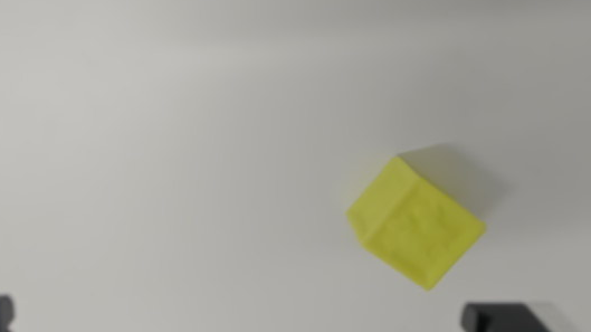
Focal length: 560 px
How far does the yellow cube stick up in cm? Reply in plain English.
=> As it sits, the yellow cube is 5.4 cm tall.
